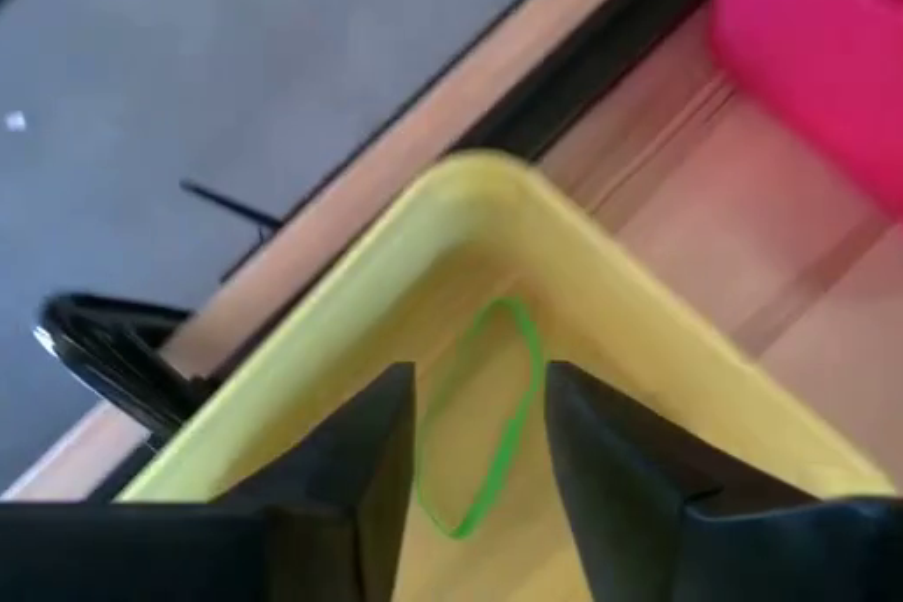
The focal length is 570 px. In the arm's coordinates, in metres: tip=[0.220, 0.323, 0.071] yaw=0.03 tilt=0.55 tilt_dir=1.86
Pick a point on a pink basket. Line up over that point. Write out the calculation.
Pink basket: at (861, 74)
Spot straight below the gripper: (505, 391)
Error right in the image: about 0.096 m
Error up in the image: about 0.079 m
Image right, in the arm's axes = (cos(yaw), sin(yaw)) = (cos(0.03), sin(0.03)) = (1.000, 0.030)
Image up, in the arm's axes = (-sin(yaw), cos(yaw)) = (-0.030, 1.000)
Move = error right * image right + error up * image up = 0.096 * (1.000, 0.030) + 0.079 * (-0.030, 1.000) = (0.094, 0.082) m
New position = tip + move = (0.220, 0.323) + (0.094, 0.082) = (0.314, 0.405) m
Length of the move = sqrt(0.094^2 + 0.082^2) = 0.125 m
Already lined up (within 0.02 m)? 0.125 >= 0.02, so no
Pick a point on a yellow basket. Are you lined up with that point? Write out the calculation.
Yellow basket: at (479, 236)
Spot straight below the gripper: (505, 391)
Error right in the image: about -0.006 m
Error up in the image: about 0.047 m
Image right, in the arm's axes = (cos(yaw), sin(yaw)) = (cos(0.03), sin(0.03)) = (1.000, 0.030)
Image up, in the arm's axes = (-sin(yaw), cos(yaw)) = (-0.030, 1.000)
Move = error right * image right + error up * image up = -0.006 * (1.000, 0.030) + 0.047 * (-0.030, 1.000) = (-0.007, 0.047) m
New position = tip + move = (0.220, 0.323) + (-0.007, 0.047) = (0.213, 0.370) m
Length of the move = sqrt((-0.007)^2 + 0.047^2) = 0.048 m
Lined up (within 0.02 m)? 0.048 >= 0.02, so no
